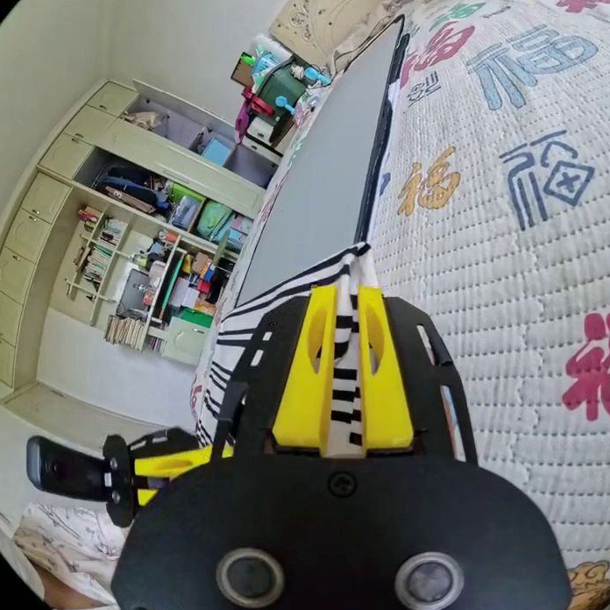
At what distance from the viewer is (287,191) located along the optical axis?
82.5 cm

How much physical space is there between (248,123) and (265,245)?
2.63 meters

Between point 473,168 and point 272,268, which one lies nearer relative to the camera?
point 473,168

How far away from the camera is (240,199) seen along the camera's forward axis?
3459 mm

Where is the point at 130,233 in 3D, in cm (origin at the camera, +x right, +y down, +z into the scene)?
(-286.0, -108.4, 337.9)

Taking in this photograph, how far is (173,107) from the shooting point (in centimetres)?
277.5

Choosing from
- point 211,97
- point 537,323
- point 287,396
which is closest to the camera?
point 287,396

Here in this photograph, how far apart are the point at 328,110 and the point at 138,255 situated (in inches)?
143.91

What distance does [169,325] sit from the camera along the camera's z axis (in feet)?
10.15

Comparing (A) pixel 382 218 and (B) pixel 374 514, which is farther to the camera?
(A) pixel 382 218

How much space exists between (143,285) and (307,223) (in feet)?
11.40

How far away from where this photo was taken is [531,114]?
0.13 metres

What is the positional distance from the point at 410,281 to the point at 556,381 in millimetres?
159

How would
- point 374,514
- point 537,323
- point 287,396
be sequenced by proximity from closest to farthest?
point 374,514
point 287,396
point 537,323

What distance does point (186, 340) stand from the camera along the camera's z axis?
10.474 ft

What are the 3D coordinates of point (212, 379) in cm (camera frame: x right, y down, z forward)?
(-30.9, 24.3, 77.6)

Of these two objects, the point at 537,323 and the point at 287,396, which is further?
the point at 537,323

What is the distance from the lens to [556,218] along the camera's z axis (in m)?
0.11

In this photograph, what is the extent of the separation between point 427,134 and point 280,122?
2765mm

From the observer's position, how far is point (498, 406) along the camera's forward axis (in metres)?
0.12

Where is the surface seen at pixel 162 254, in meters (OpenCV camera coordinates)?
(-2.078, -0.690, 3.246)

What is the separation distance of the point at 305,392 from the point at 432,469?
0.04 metres

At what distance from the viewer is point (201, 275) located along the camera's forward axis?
3.45 m
